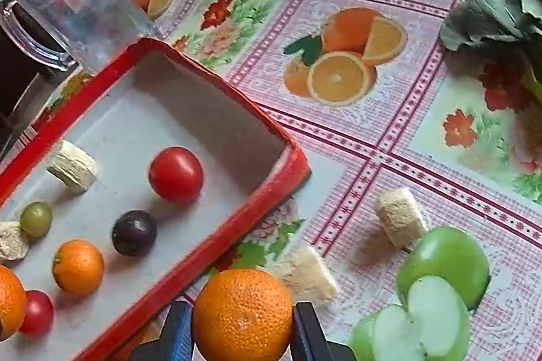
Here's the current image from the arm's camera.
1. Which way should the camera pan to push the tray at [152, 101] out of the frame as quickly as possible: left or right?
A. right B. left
A. right
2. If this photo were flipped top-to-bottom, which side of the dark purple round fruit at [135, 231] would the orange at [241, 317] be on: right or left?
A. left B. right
B. right
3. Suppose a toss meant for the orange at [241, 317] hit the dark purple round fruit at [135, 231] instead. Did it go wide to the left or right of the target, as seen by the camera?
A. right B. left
B. left
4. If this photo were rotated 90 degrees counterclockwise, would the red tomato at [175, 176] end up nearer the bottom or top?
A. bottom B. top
A. bottom
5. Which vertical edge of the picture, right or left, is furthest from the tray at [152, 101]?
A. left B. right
B. right
